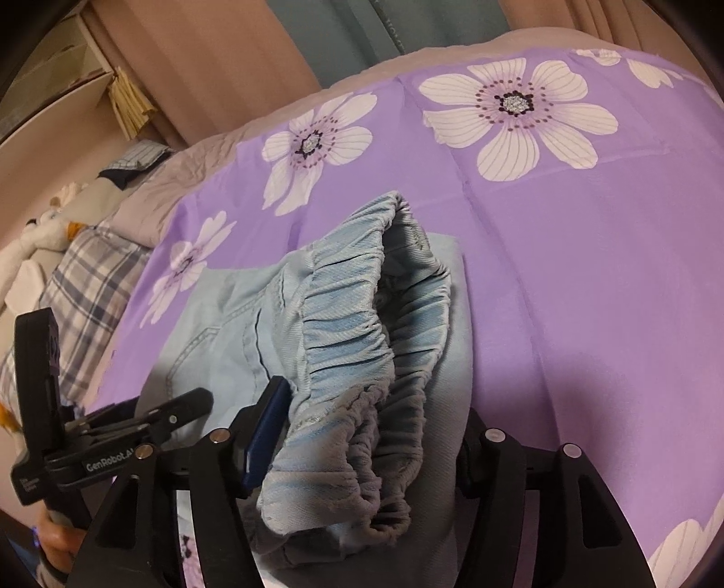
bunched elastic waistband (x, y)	(358, 335)
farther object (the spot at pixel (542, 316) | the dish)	No dish visible
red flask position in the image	Can't see any red flask
